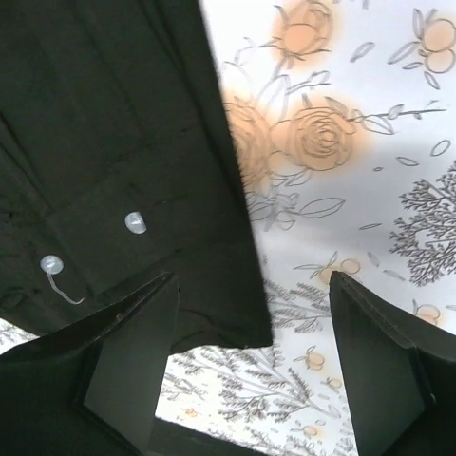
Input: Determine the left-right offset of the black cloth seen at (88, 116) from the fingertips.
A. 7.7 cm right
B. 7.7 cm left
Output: B. 7.7 cm left
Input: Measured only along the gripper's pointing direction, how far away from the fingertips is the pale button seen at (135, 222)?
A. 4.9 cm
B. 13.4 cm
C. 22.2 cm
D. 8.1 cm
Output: A. 4.9 cm
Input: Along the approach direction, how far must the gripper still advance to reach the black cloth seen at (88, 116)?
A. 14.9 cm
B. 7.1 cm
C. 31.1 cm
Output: B. 7.1 cm
